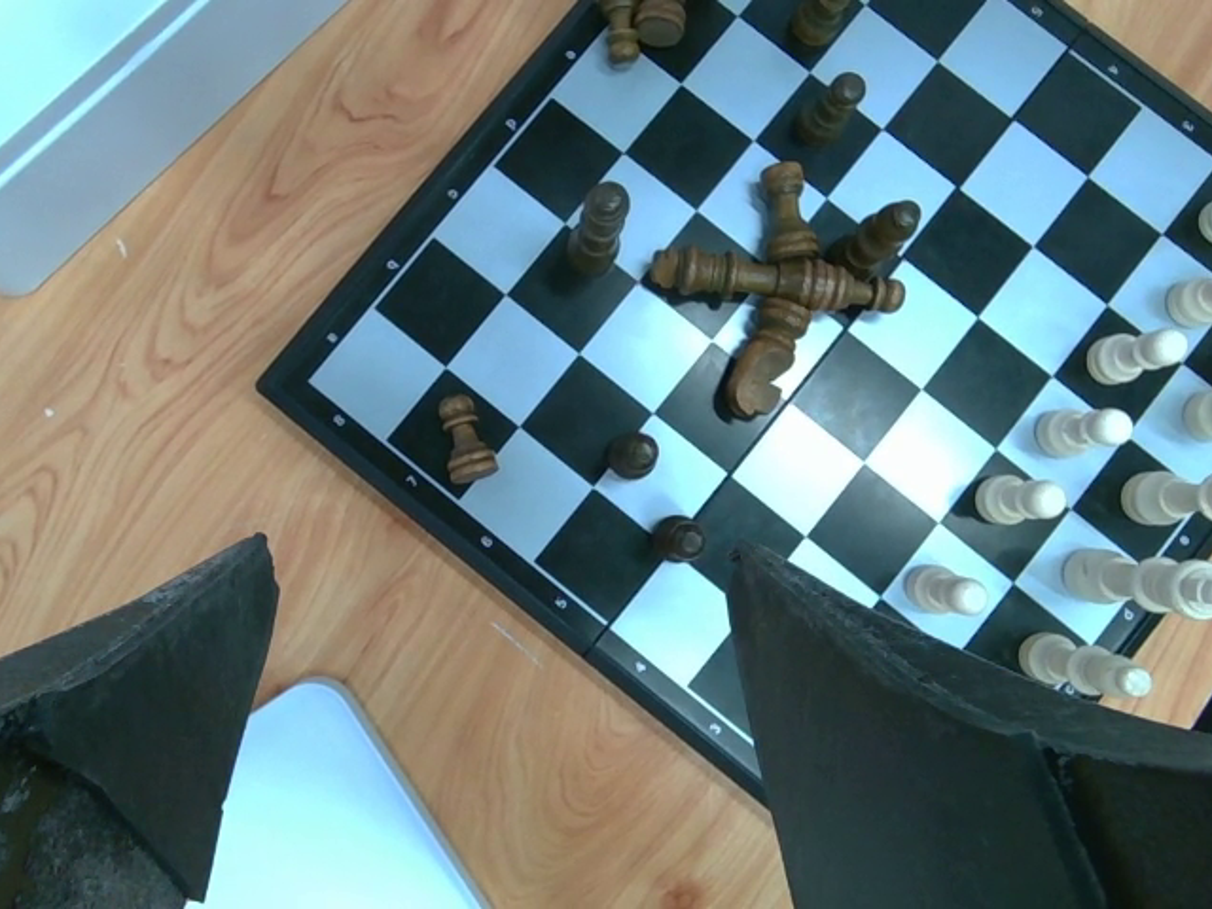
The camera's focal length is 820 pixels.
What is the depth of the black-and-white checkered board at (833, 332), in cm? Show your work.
Physical span ≈ 24.9 cm
Edge pixels: (520, 79), (1097, 546)
Span in pixels = √((1097 − 520)² + (546 − 79)²) = 742 px
Distance from the camera = focal length × physical span / span in pixels = 820 × 24.9 / 742 = 27.5 cm
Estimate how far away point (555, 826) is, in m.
0.28
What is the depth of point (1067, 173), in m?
0.28
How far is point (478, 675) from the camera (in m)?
0.28
